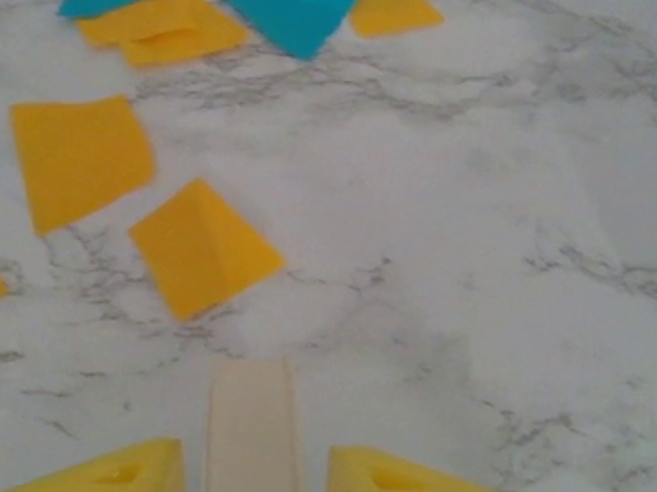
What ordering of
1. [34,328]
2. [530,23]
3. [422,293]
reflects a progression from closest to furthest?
1. [34,328]
2. [422,293]
3. [530,23]

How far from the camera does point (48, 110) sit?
29.5 cm

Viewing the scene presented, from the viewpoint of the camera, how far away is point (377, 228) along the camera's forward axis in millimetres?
307

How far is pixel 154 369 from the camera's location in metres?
0.255

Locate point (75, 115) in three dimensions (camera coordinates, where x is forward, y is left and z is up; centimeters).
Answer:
(29.6, 11.3, 5.8)

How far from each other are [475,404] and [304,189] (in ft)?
0.370

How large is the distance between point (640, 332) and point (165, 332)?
7.92 inches

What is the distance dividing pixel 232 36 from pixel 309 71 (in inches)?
1.66

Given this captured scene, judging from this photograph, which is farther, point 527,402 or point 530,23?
point 530,23

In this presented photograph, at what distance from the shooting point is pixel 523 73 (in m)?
0.372

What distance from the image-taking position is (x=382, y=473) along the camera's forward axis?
83 millimetres

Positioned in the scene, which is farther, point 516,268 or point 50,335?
point 516,268

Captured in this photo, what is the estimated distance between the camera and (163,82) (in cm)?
31.6

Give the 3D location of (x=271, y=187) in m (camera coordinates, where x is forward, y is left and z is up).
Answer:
(0.304, 0.026, 0.026)

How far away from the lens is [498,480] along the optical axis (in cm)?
26.9

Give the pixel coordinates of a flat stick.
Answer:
[253, 468]

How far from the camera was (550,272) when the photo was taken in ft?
1.042

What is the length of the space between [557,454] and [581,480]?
0.012 metres
